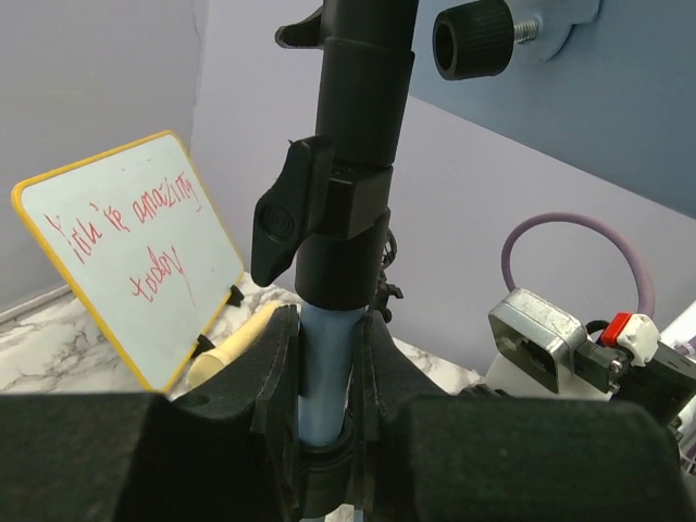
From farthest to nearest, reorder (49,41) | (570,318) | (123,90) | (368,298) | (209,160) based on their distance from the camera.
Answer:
(209,160), (123,90), (49,41), (570,318), (368,298)

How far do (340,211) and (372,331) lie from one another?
3.9 centimetres

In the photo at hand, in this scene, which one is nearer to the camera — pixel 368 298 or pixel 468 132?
pixel 368 298

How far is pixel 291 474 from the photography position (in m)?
0.12

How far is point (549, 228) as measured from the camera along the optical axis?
68.4cm

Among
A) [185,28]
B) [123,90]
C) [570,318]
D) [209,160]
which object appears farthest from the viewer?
[209,160]

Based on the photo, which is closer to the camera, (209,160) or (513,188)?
(513,188)

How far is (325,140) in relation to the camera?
90 millimetres

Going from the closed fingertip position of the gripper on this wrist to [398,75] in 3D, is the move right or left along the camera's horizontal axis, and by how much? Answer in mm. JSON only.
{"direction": "right", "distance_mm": 17}

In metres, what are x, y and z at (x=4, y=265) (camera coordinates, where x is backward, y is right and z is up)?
(-0.568, -0.467, 0.001)

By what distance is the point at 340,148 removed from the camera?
100 mm

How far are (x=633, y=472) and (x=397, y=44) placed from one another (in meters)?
0.09

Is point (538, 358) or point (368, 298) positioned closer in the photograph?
point (368, 298)

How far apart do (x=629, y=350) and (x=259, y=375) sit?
0.598 feet

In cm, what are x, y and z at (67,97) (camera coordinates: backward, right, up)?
(-55.5, -37.4, 22.3)

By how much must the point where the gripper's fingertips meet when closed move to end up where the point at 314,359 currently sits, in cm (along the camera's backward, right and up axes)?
(2.4, -0.4, -0.8)

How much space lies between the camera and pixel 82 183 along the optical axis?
0.49 meters

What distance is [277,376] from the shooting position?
3.61 inches

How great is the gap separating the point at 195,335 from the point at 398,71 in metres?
0.58

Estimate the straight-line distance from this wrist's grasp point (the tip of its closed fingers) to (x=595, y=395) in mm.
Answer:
147

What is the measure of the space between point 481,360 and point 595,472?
2.689 ft

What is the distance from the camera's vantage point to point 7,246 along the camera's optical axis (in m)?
0.56

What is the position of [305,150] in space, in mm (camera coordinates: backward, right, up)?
(-84, -9, 23)

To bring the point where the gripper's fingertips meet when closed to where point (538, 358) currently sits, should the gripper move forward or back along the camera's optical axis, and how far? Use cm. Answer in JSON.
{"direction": "forward", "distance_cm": 5.7}

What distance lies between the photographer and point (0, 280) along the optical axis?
0.57 meters

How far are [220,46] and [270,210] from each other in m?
0.78

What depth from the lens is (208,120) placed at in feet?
2.63
